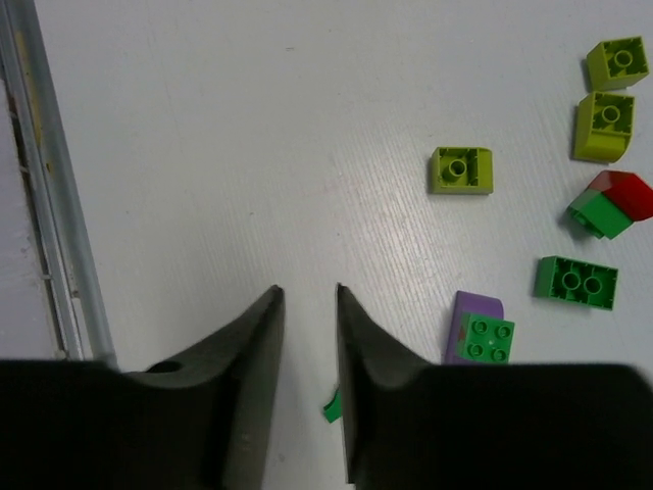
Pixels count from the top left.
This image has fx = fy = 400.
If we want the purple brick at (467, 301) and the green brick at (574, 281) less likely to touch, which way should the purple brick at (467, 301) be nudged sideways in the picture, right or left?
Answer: Left
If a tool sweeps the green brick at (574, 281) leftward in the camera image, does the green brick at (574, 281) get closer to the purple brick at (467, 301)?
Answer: Yes
